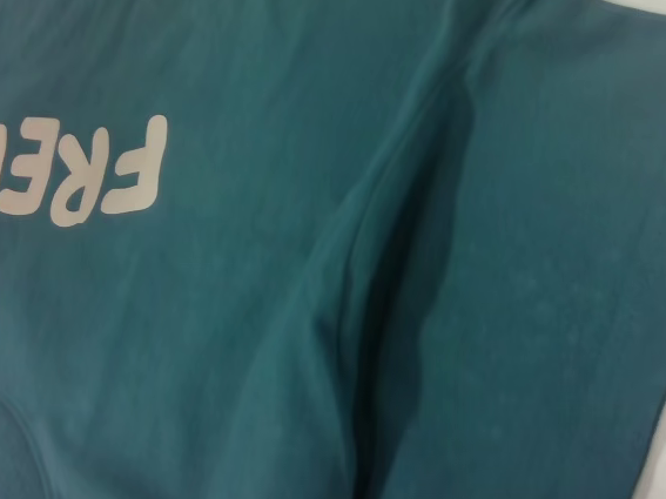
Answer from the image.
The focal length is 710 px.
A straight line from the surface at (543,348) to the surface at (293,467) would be 0.09m long.
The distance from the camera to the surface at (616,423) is 0.20m.
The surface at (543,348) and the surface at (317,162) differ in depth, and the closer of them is the surface at (543,348).
